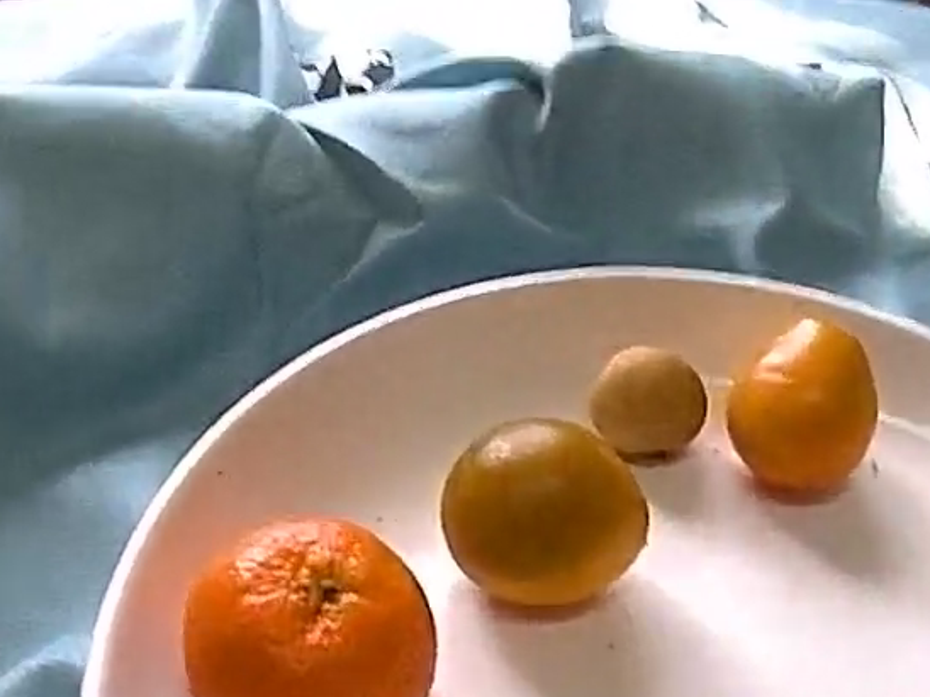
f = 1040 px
If this camera image were flipped horizontally twice, which side of the round orange @ <309, 633> would the yellow fruit @ <537, 504> be on: left or right?
right
From the camera's view, would pushing the round orange @ <309, 633> on its left side make it slide toward the yellow fruit @ <537, 504>?
yes
